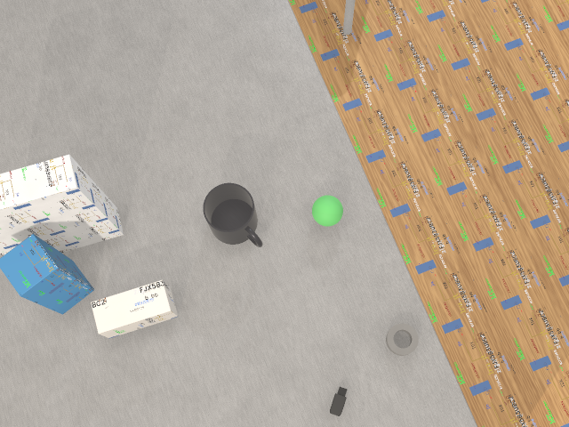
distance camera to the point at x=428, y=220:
2.2 metres.
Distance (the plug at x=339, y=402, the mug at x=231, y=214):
0.4 metres.
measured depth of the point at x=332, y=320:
1.3 metres.
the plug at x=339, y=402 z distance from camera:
1.2 metres.
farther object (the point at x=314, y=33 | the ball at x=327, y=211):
The point at x=314, y=33.
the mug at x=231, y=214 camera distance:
1.4 metres.
